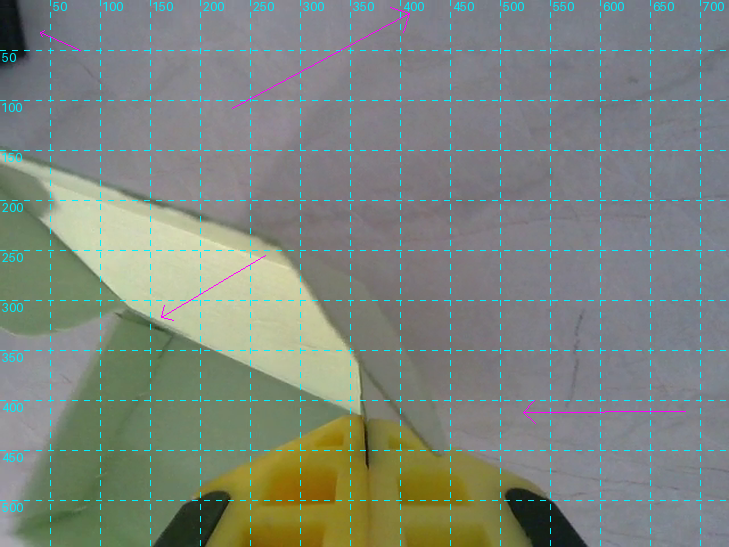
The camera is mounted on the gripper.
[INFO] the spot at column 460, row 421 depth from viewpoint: 214 millimeters.
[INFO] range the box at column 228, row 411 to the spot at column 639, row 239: 214 millimeters.
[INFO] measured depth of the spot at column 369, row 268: 229 millimeters.
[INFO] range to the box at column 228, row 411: 229 millimeters.
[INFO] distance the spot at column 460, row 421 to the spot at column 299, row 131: 172 millimeters.
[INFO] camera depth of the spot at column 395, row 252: 226 millimeters.
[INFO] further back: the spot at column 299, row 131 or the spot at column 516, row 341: The spot at column 299, row 131.
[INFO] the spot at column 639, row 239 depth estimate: 201 millimeters.
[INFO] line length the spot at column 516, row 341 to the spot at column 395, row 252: 72 millimeters.
